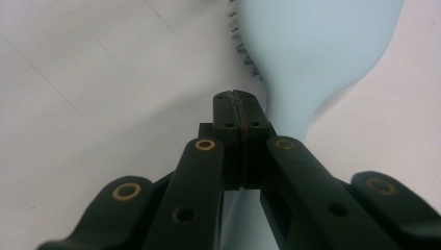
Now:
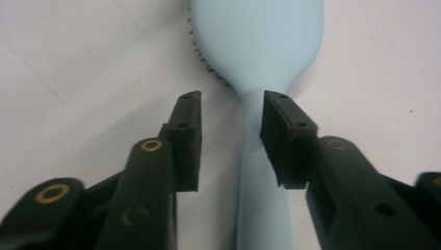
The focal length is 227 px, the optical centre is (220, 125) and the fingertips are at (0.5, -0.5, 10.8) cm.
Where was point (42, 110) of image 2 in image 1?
[56, 121]
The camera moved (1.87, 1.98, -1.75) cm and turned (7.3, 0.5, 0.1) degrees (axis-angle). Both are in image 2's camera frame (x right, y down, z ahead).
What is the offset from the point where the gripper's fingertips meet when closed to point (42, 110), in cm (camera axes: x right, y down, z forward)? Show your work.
Match in image 1: (56, 121)
Lens distortion: small
With the camera's turn undone = (56, 121) rotated by (-7.3, -0.5, -0.1) degrees = (52, 150)
Parallax in y = 150 - 110 = 40 px
Pixels from centre = 150 - 125 = 25 px
Depth = (focal length * move down - pixels from centre * move ahead) / parallax = (227 * 1.98 - 25 * (-1.75)) / 40 = (449.46 - (-43.75)) / 40 = 493.21 / 40 = 12.3 cm
Right of the camera ~ -9.8 cm
Down from the camera ~ -0.8 cm
From the fingertips = (right, down, depth) - fingertips = (-9.8, -0.8, 12.3) - (0.5, -0.5, 10.8) = (-10.3, -0.3, 1.5) cm
Between the fingers? no
